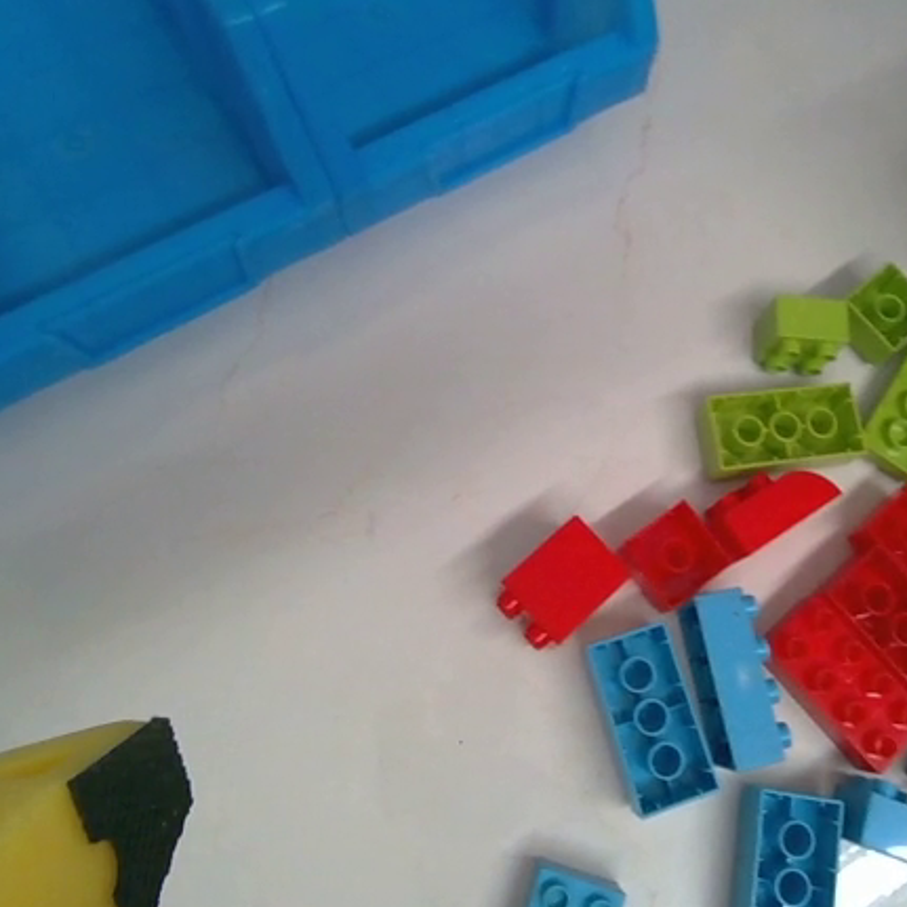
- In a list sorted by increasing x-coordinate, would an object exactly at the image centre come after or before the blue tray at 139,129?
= after
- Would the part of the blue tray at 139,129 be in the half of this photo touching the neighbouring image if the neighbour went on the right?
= no
